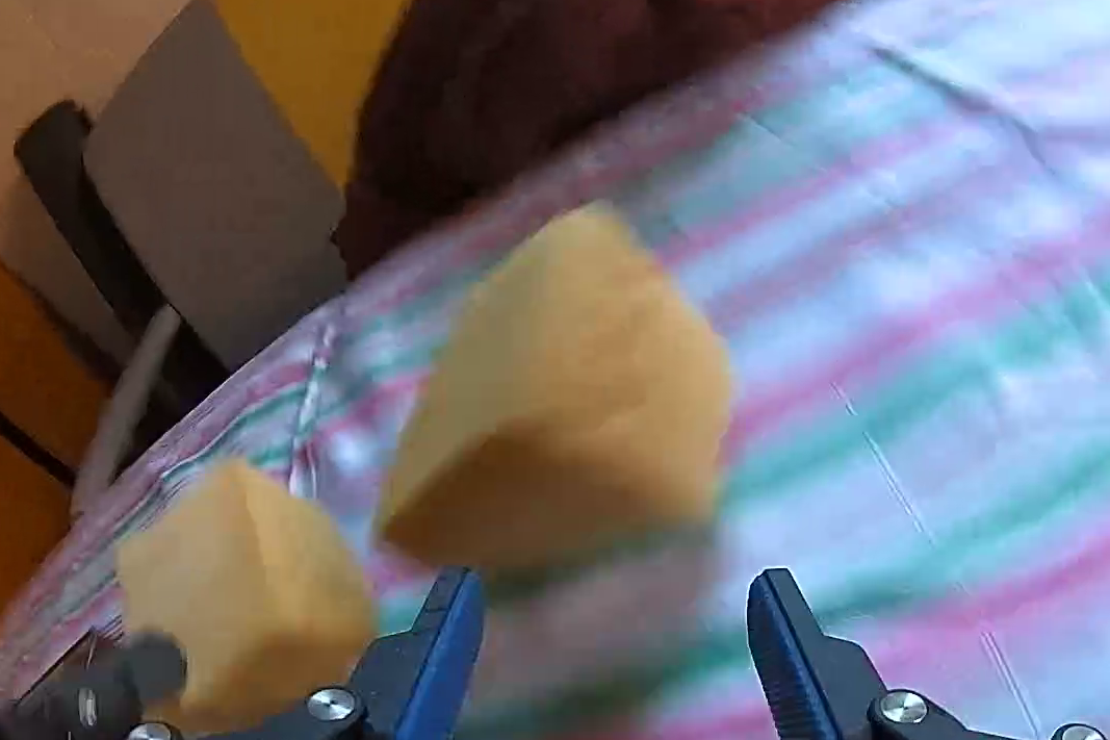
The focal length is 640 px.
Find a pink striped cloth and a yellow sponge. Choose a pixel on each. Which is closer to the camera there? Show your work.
Pink striped cloth: at (1066, 253), depth ≈ 15.3 cm
Yellow sponge: at (569, 417), depth ≈ 12.1 cm
Comparison: 12.1 < 15.3
Answer: yellow sponge
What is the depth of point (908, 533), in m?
0.133
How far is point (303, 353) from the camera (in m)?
0.358
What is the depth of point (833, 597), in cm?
13.3
